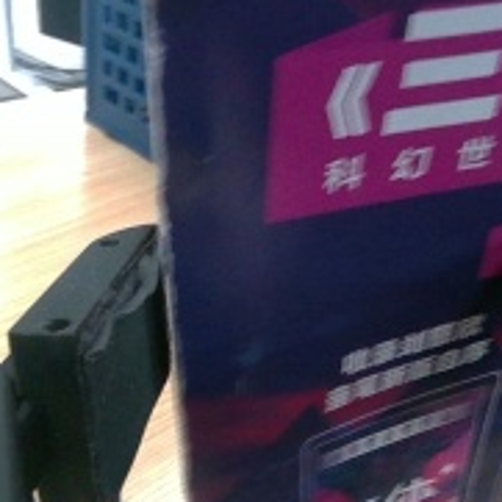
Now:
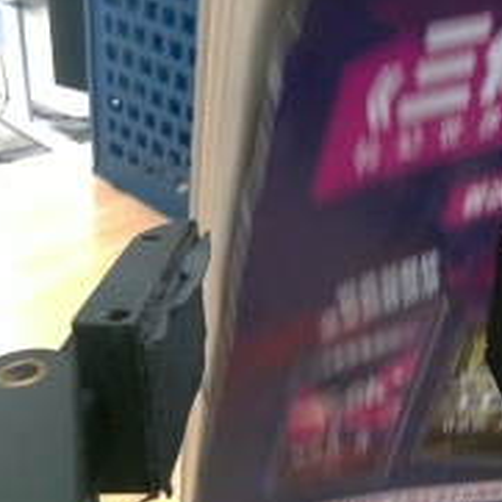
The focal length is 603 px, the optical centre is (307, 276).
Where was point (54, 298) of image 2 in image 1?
[36, 256]
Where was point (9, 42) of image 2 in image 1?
out of view
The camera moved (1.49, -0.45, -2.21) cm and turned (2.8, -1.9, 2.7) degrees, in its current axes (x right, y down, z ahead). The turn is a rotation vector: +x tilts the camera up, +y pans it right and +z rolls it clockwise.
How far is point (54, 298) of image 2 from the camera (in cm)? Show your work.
In image 1: (36, 256)
Lens distortion: small
With the camera's turn undone = (36, 256) rotated by (-2.8, 1.9, -2.7) degrees = (60, 298)
Disparity in x = 60 - 54 = 6 px, too small to triangulate
Depth by eye ≈ 34.1 cm
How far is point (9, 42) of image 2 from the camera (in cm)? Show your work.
In image 1: out of view, so can't triangulate
Depth by eye ≈ 169.0 cm
